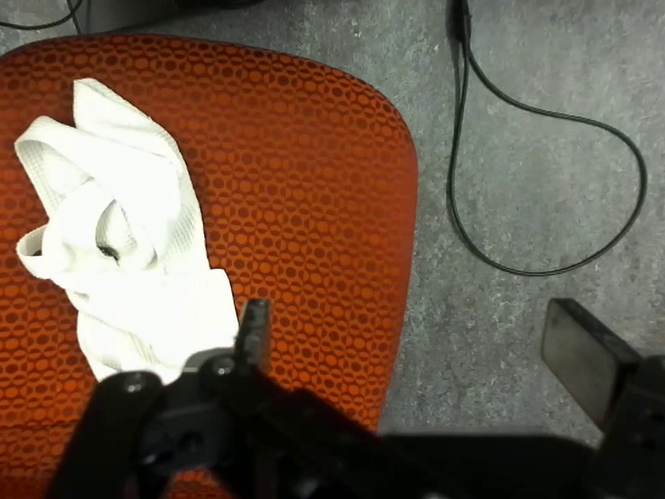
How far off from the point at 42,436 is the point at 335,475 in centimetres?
60.9

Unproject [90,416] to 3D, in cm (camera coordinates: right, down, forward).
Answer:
(-4.7, 3.2, 9.6)

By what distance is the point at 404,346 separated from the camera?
1135 mm

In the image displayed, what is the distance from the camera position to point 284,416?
0.297ft

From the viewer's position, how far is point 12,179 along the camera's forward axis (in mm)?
500

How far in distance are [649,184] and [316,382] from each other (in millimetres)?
922

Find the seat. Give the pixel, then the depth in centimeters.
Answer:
(311, 181), 55.5 centimeters

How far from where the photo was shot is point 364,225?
560 millimetres

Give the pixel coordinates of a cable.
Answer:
(553, 270)

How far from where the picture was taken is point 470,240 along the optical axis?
3.609 ft

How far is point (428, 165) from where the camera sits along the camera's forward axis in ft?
3.473

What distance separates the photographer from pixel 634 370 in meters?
0.121

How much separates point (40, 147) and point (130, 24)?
53.4cm

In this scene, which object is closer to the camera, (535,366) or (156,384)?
(156,384)

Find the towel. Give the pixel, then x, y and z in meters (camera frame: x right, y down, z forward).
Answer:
[167,305], at (-0.177, 0.060, 0.534)

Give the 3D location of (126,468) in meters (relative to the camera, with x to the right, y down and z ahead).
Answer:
(-0.034, 0.036, 0.083)

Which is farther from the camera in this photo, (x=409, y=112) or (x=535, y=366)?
(x=535, y=366)

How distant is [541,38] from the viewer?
3.399 ft

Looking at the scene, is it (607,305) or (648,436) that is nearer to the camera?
(648,436)

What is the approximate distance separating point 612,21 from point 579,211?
380 mm
